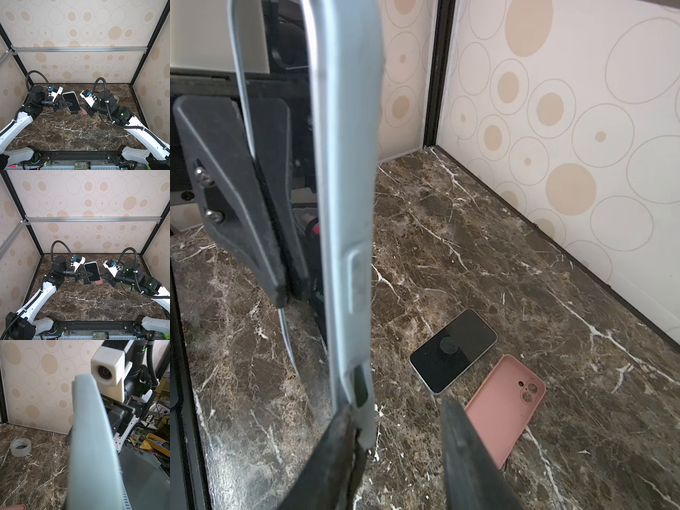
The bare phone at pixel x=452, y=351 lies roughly 392 millimeters from the fingertips.
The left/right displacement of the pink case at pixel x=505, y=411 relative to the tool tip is 158 millimeters right.
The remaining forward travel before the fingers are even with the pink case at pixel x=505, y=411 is 212 millimeters.
